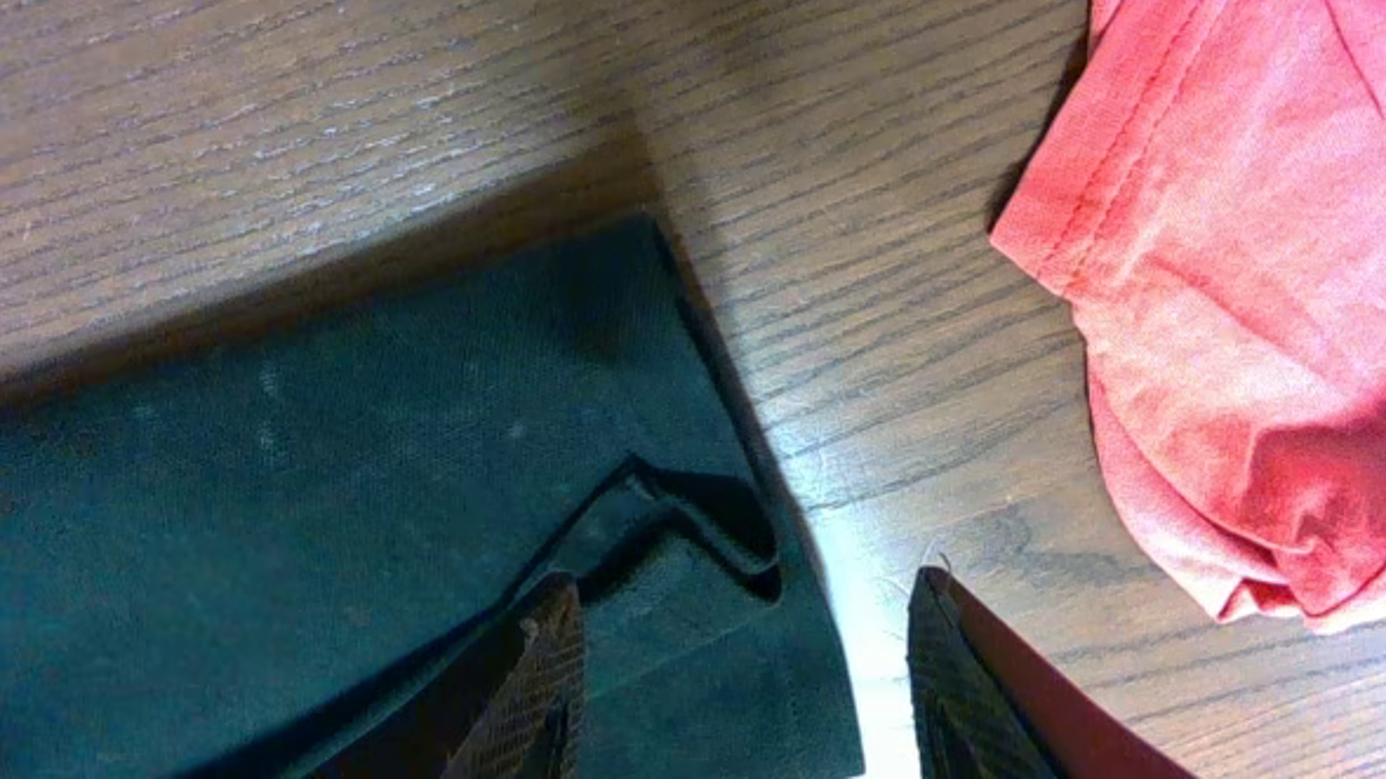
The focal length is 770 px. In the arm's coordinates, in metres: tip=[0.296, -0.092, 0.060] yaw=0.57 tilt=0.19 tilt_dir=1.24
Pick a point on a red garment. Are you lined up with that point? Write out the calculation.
Red garment: pixel (1253, 215)
Going straight down, the gripper lands at: (691, 413)
Error right in the picture ≈ 0.119 m
Error up in the picture ≈ 0.041 m
Picture right, in the arm's axes = (cos(yaw), sin(yaw)) = (cos(0.57), sin(0.57)) = (0.842, 0.540)
Picture up, in the arm's axes = (-sin(yaw), cos(yaw)) = (-0.540, 0.842)
Move = error right × picture right + error up × picture up = 0.119 × (0.842, 0.540) + 0.041 × (-0.540, 0.842) = (0.078, 0.099) m
Goal = tip + move = (0.296, -0.092) + (0.078, 0.099) = (0.374, 0.007) m
Distance to move = √(0.078² + 0.099²) = 0.126 m
Lined up (within 0.02 m)? 0.126 ≥ 0.02, so no
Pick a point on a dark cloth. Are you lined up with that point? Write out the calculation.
Dark cloth: pixel (290, 497)
Going straight down, the gripper lands at: (691, 413)
Error right in the picture ≈ -0.083 m
Error up in the picture ≈ -0.015 m
Picture right, in the arm's axes = (cos(yaw), sin(yaw)) = (cos(0.57), sin(0.57)) = (0.842, 0.540)
Picture up, in the arm's axes = (-sin(yaw), cos(yaw)) = (-0.540, 0.842)
Move = error right × picture right + error up × picture up = -0.083 × (0.842, 0.540) + (-0.015) × (-0.540, 0.842) = (-0.062, -0.057) m
Goal = tip + move = (0.296, -0.092) + (-0.062, -0.057) = (0.234, -0.149) m
Distance to move = √((-0.062)² + (-0.057)²) = 0.084 m
Lined up (within 0.02 m)? 0.084 ≥ 0.02, so no
